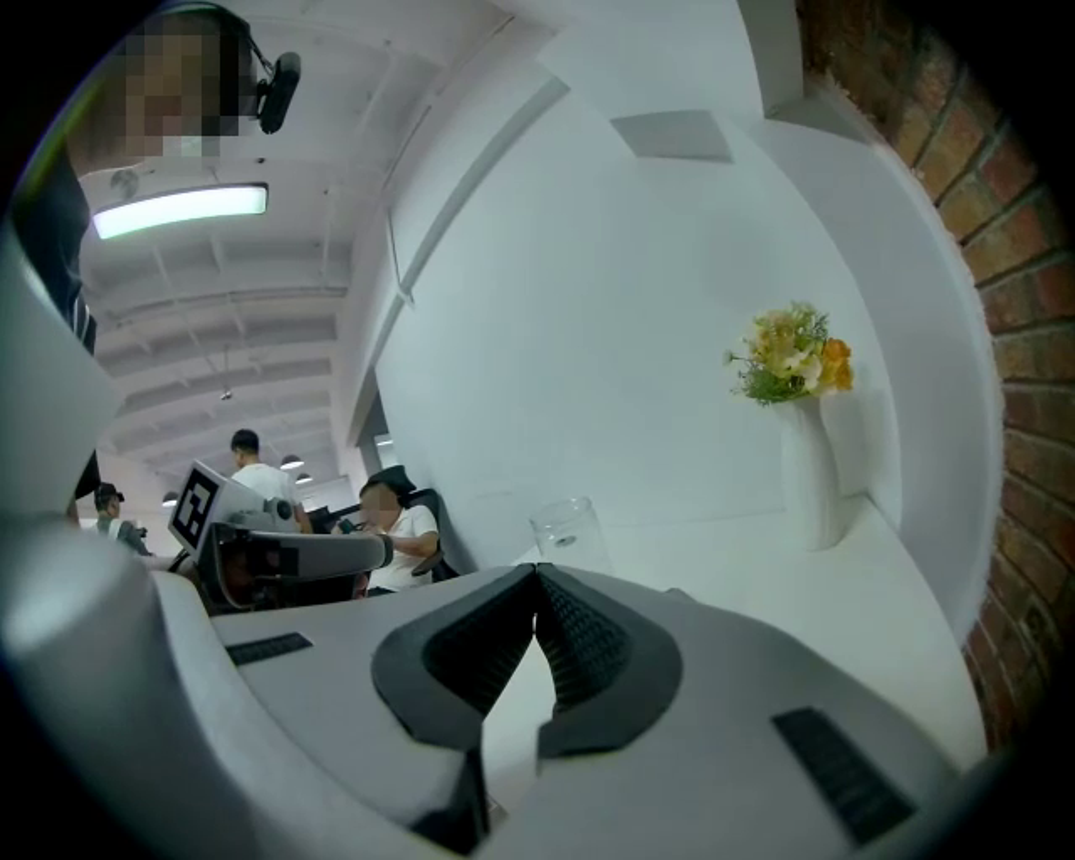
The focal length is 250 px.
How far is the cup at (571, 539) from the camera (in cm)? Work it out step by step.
Actual span ≈ 6.6 cm
Edge pixels: (538, 548), (601, 533)
Span in pixels = √((601 - 538)² + (548 - 533)²) = 65 px
Distance from the camera = focal length × actual span / span in pixels = 250 × 6.6 / 65 = 25.4 cm
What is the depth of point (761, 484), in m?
0.400
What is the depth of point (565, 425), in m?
0.724
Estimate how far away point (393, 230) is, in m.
1.237
